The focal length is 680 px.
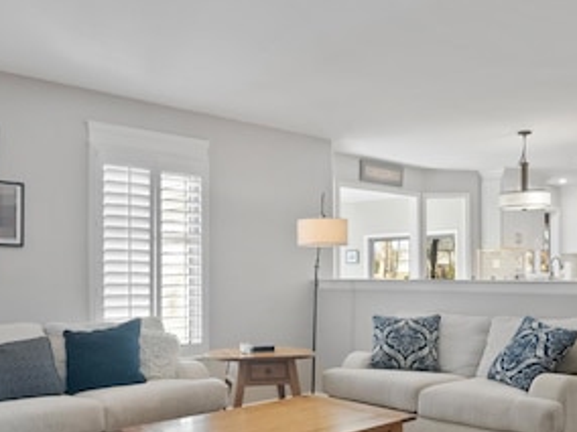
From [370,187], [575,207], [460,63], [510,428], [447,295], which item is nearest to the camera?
[510,428]

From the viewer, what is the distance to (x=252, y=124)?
5912 mm

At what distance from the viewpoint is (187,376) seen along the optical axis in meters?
4.31

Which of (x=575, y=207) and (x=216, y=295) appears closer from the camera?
(x=216, y=295)

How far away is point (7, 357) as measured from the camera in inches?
143

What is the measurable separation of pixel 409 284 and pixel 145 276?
2.13 m

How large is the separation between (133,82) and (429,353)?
274 centimetres

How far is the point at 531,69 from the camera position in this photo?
14.5 ft

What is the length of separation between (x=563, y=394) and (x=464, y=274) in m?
4.98

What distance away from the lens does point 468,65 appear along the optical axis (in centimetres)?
435

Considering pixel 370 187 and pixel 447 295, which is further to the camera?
pixel 370 187

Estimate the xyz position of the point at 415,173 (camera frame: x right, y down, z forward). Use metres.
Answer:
(1.51, -0.50, 8.21)

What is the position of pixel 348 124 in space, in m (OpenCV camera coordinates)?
(0.52, -0.78, 5.97)

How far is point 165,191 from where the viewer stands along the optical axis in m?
5.19

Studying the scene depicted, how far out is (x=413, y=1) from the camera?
335cm

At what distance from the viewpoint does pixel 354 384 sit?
4.46 metres

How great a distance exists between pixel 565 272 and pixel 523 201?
454 cm

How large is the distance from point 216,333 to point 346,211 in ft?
20.0

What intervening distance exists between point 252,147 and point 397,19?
2.51 m

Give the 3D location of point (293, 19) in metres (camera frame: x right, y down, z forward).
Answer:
(0.02, -1.00, 3.57)

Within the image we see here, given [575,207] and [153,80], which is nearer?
[153,80]

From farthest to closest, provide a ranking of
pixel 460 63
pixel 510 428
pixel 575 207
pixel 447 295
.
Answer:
pixel 575 207 > pixel 447 295 > pixel 460 63 > pixel 510 428

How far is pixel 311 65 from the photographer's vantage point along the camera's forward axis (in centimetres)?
434
